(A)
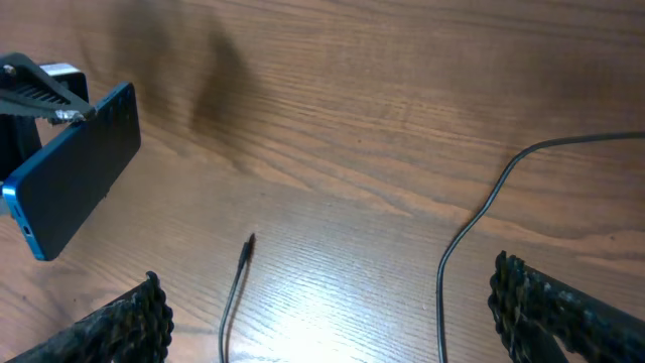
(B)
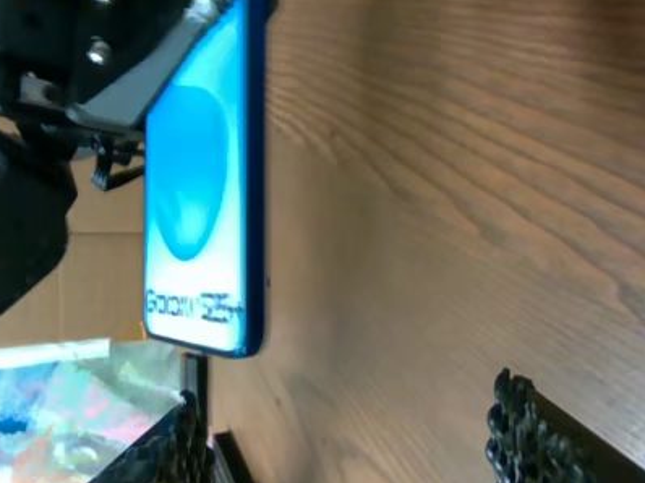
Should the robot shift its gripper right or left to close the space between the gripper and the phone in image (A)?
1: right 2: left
2: left
